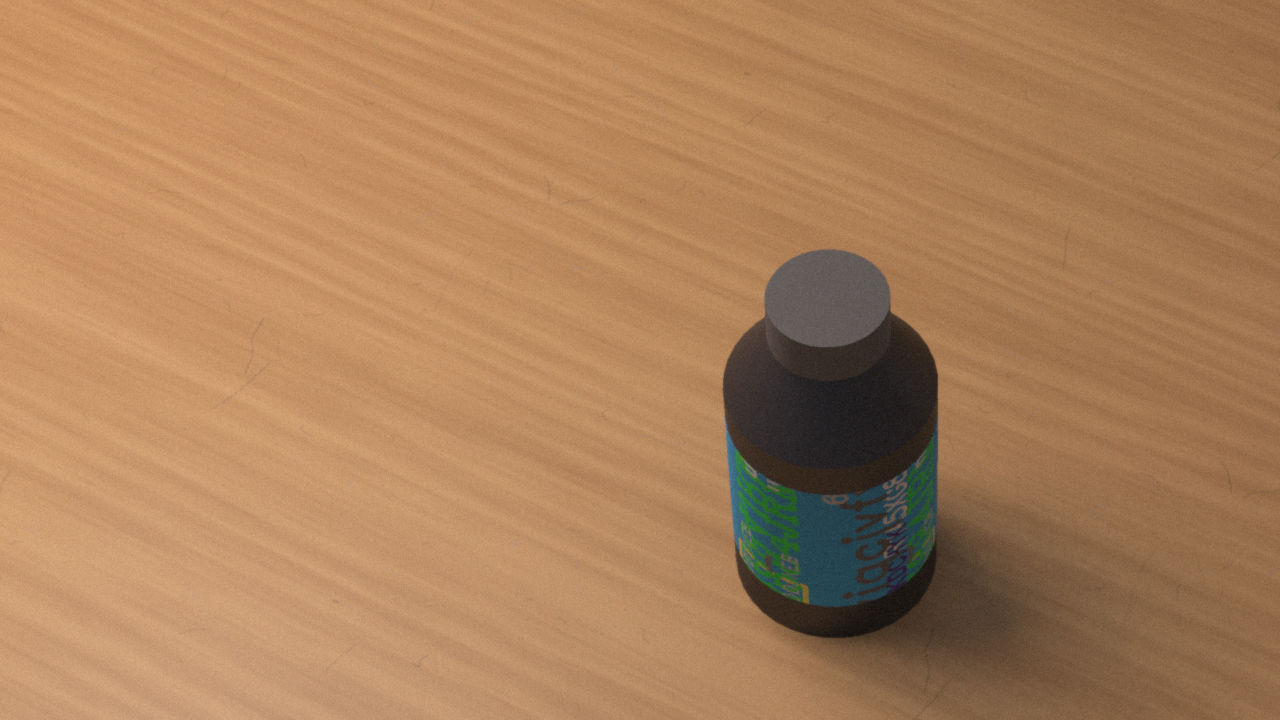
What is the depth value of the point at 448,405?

About 879 millimeters

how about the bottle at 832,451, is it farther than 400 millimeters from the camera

Yes

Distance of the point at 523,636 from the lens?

About 831 millimeters

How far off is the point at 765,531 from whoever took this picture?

About 797 millimeters

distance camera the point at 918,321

About 886 millimeters

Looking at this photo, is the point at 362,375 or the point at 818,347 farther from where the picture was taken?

The point at 362,375

